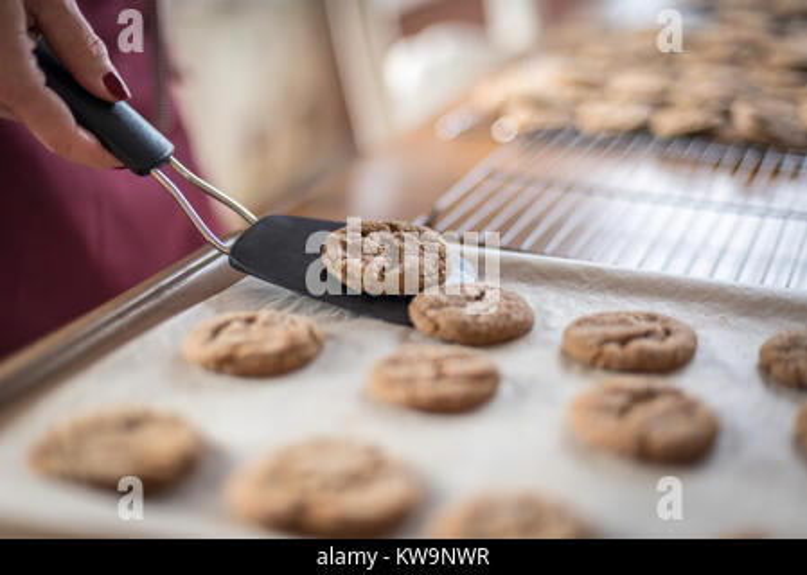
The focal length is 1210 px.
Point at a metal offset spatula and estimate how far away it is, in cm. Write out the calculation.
Position in the image: (257, 243)
Edge pixels: (35, 53), (408, 322)
Apparent size = √((408 − 35)² + (322 − 53)²) = 460 px
Real size ≈ 22.8 cm
Distance = focal length × real size / apparent size = 1210 × 22.8 / 460 = 60.0 cm
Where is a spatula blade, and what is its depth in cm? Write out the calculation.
Position in the image: (301, 263)
Edge pixels: (243, 232), (410, 322)
Apparent size = √((410 − 243)² + (322 − 232)²) = 190 px
Real size ≈ 9.7 cm
Distance = focal length × real size / apparent size = 1210 × 9.7 / 190 = 61.8 cm
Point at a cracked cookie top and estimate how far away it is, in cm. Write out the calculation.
Position in the image: (644, 421)
Edge pixels: (570, 408), (716, 433)
Apparent size = √((716 − 570)² + (433 − 408)²) = 148 px
Real size ≈ 6.2 cm
Distance = focal length × real size / apparent size = 1210 × 6.2 / 148 = 50.7 cm
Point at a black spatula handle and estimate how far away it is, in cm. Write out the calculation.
Position in the image: (108, 119)
Edge pixels: (35, 54), (160, 164)
Apparent size = √((160 − 35)² + (164 − 54)²) = 167 px
Real size ≈ 8.2 cm
Distance = focal length × real size / apparent size = 1210 × 8.2 / 167 = 59.4 cm
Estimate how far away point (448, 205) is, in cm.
74.9
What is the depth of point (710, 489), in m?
0.484
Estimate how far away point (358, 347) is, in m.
0.576
